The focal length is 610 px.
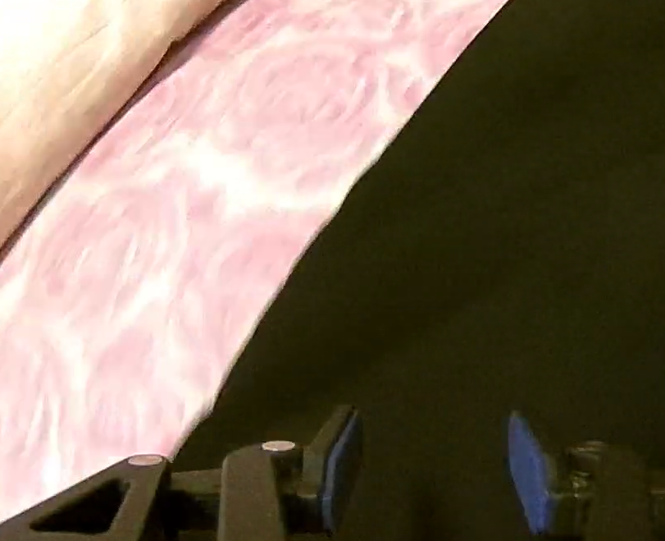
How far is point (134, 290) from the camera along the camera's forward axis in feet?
1.21

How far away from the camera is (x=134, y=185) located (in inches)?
16.40

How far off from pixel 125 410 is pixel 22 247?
0.19 m

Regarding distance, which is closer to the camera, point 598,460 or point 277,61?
point 598,460

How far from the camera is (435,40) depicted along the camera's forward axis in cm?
38.7

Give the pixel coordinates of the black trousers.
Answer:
(654, 208)

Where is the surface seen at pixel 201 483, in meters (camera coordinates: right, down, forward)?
(-0.023, 0.035, 0.098)

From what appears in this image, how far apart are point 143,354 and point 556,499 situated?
28.8 cm

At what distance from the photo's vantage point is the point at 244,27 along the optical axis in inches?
18.64

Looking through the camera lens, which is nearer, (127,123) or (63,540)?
(63,540)

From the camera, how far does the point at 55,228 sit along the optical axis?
42.9 cm

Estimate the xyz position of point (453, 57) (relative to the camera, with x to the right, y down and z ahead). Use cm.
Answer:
(7.2, -13.4, 37.1)

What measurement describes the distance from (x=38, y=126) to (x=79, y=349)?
0.18m

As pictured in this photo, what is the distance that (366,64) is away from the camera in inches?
15.58

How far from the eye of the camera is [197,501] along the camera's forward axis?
95 mm

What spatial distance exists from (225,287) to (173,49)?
0.26m

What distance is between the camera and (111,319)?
36.4 cm

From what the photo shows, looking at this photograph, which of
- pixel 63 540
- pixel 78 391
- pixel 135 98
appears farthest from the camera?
pixel 135 98
